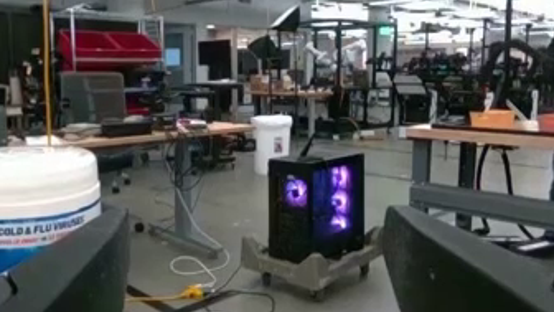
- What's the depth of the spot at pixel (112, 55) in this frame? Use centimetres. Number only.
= 340.7
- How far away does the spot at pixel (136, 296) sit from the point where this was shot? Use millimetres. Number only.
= 2318
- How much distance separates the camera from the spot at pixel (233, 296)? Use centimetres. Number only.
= 236.4
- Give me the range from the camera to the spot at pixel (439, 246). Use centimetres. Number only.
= 9.0
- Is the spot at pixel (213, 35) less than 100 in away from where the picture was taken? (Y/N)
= N
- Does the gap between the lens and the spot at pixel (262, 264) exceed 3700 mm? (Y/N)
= N
